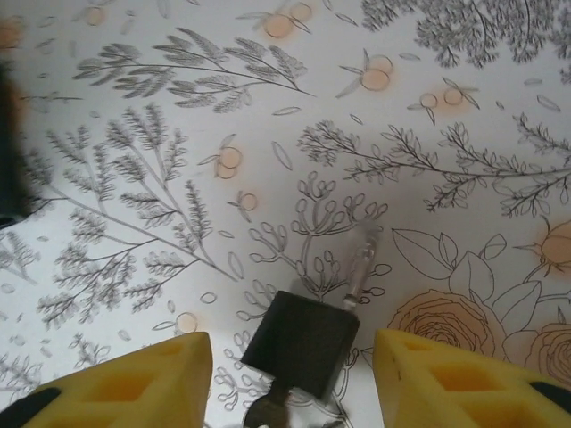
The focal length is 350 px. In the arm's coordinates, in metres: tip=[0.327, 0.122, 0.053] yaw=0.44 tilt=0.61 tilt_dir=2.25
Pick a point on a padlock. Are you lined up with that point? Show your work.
Padlock: at (302, 343)
Where the gripper would land if it went straight down: (300, 335)
Offset right in the picture ~ 0.001 m
Offset up in the picture ~ -0.003 m
Picture right, in the arm's axes = (cos(yaw), sin(yaw)) = (cos(0.44), sin(0.44)) = (0.905, 0.426)
Picture up, in the arm's axes = (-sin(yaw), cos(yaw)) = (-0.426, 0.905)
Move = offset right * picture right + offset up * picture up = 0.001 * (0.905, 0.426) + (-0.003) * (-0.426, 0.905) = (0.002, -0.002) m
New position = tip + move = (0.327, 0.122) + (0.002, -0.002) = (0.329, 0.120) m
Length of the move = sqrt(0.002**2 + (-0.002)**2) = 0.003 m
Lined up (within 0.02 m)? 0.003 < 0.02, so yes
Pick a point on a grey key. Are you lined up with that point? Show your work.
Grey key: at (267, 411)
Where the gripper would land if it went straight down: (300, 335)
Offset right in the picture ~ -0.013 m
Offset up in the picture ~ -0.027 m
Picture right, in the arm's axes = (cos(yaw), sin(yaw)) = (cos(0.44), sin(0.44)) = (0.905, 0.426)
Picture up, in the arm's axes = (-sin(yaw), cos(yaw)) = (-0.426, 0.905)
Move = offset right * picture right + offset up * picture up = -0.013 * (0.905, 0.426) + (-0.027) * (-0.426, 0.905) = (0.000, -0.030) m
New position = tip + move = (0.327, 0.122) + (0.000, -0.030) = (0.327, 0.092) m
Length of the move = sqrt(0.000**2 + (-0.030)**2) = 0.030 m
Lined up (within 0.02 m)? 0.030 >= 0.02, so no
